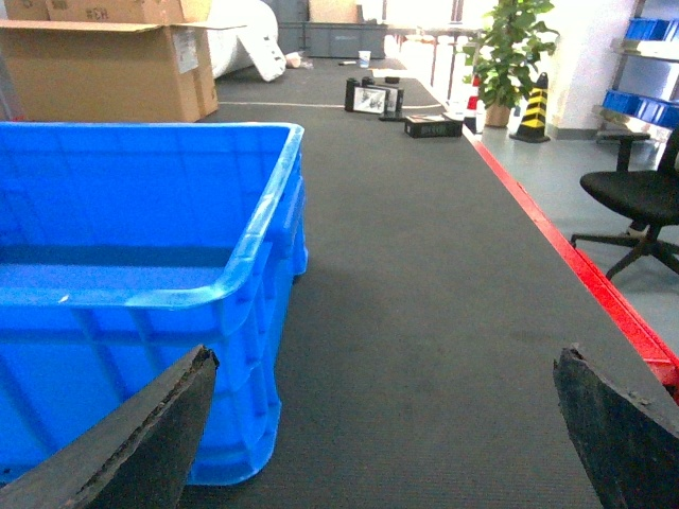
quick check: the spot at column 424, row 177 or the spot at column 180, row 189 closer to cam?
The spot at column 180, row 189.
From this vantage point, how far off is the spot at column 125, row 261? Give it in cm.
52.4 cm.
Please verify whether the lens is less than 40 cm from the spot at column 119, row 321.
Yep.
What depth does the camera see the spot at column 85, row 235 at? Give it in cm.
54.4 cm.
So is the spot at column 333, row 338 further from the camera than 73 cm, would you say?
Nope.
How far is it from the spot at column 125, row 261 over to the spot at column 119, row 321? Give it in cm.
34.6 cm.
